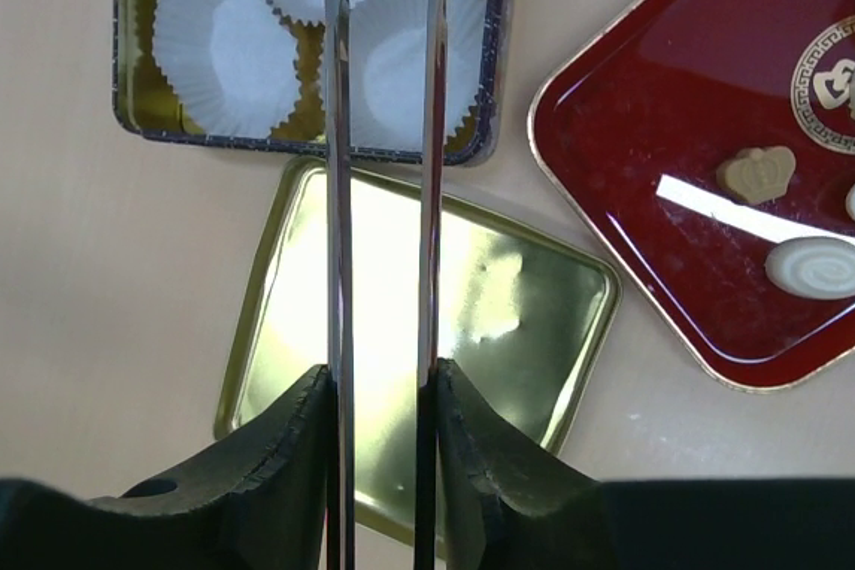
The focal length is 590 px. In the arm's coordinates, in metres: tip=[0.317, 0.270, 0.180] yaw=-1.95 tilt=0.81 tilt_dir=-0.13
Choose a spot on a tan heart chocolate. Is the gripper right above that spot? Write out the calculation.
Tan heart chocolate: at (755, 172)
Where the gripper would land: (470, 310)
Gap right in the picture ~ 0.119 m
Gap up in the picture ~ 0.060 m
Picture right, in the arm's axes = (cos(yaw), sin(yaw)) = (cos(-1.95), sin(-1.95)) = (-0.370, -0.929)
Picture up, in the arm's axes = (-sin(yaw), cos(yaw)) = (0.929, -0.370)
Move = gap right * picture right + gap up * picture up = 0.119 * (-0.370, -0.929) + 0.060 * (0.929, -0.370) = (0.012, -0.133) m
Goal = tip + move = (0.317, 0.270) + (0.012, -0.133) = (0.329, 0.137) m
Length of the move = sqrt(0.012**2 + (-0.133)**2) = 0.134 m
Lined up (within 0.02 m)? 0.134 >= 0.02, so no
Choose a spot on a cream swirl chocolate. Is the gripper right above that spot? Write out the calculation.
Cream swirl chocolate: at (819, 269)
Where the gripper would land: (470, 310)
Gap right in the picture ~ 0.145 m
Gap up in the picture ~ 0.021 m
Picture right, in the arm's axes = (cos(yaw), sin(yaw)) = (cos(-1.95), sin(-1.95)) = (-0.370, -0.929)
Picture up, in the arm's axes = (-sin(yaw), cos(yaw)) = (0.929, -0.370)
Move = gap right * picture right + gap up * picture up = 0.145 * (-0.370, -0.929) + 0.021 * (0.929, -0.370) = (-0.034, -0.142) m
Goal = tip + move = (0.317, 0.270) + (-0.034, -0.142) = (0.283, 0.128) m
Length of the move = sqrt((-0.034)**2 + (-0.142)**2) = 0.146 m
Lined up (within 0.02 m)? 0.146 >= 0.02, so no
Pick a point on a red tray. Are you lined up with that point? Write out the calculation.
Red tray: at (627, 117)
Where the gripper would land: (470, 310)
Gap right in the picture ~ 0.070 m
Gap up in the picture ~ 0.088 m
Picture right, in the arm's axes = (cos(yaw), sin(yaw)) = (cos(-1.95), sin(-1.95)) = (-0.370, -0.929)
Picture up, in the arm's axes = (-sin(yaw), cos(yaw)) = (0.929, -0.370)
Move = gap right * picture right + gap up * picture up = 0.070 * (-0.370, -0.929) + 0.088 * (0.929, -0.370) = (0.056, -0.098) m
Goal = tip + move = (0.317, 0.270) + (0.056, -0.098) = (0.373, 0.172) m
Length of the move = sqrt(0.056**2 + (-0.098)**2) = 0.113 m
Lined up (within 0.02 m)? 0.113 >= 0.02, so no
